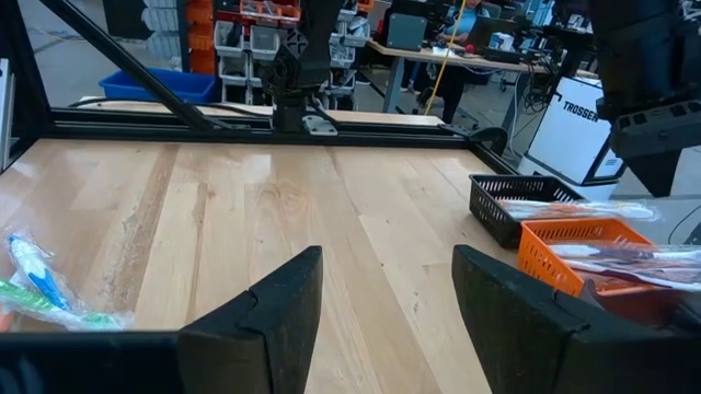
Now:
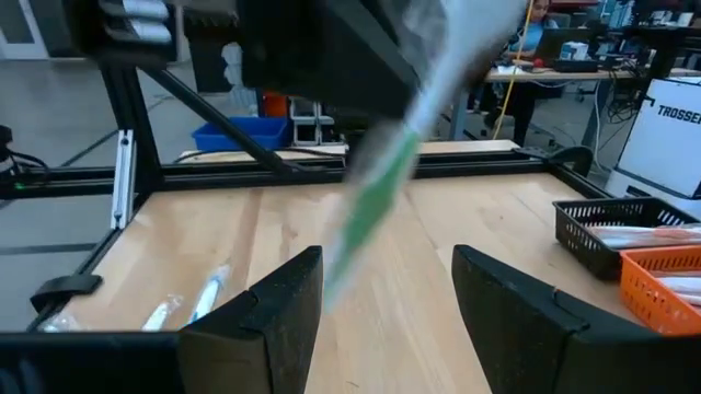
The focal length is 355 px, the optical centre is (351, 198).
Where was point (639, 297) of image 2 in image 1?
[532, 262]
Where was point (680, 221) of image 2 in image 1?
[570, 198]
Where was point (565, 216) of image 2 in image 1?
[479, 188]
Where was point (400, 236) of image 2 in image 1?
[323, 201]
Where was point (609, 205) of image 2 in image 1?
[516, 181]
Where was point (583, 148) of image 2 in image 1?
[500, 129]
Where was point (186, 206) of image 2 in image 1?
[83, 157]
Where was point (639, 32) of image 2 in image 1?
[555, 32]
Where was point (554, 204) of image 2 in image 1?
[470, 177]
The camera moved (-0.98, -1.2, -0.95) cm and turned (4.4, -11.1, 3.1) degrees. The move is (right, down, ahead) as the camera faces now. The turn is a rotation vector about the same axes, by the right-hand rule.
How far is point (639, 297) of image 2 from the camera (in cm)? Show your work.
Match in image 1: (532, 262)
Lens distortion: small
With the camera's turn undone = (532, 262) rotated by (-4.4, 11.1, -3.1) degrees = (639, 288)
Disparity in y = 288 - 297 = -9 px, too small to triangulate
Depth ~ 35.1 cm
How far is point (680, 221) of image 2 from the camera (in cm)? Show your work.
Match in image 1: (570, 198)
Lens distortion: small
With the camera's turn undone = (570, 198) rotated by (-4.4, 11.1, -3.1) degrees = (680, 212)
Disparity in y = 212 - 221 = -9 px, too small to triangulate
Depth ~ 44.0 cm
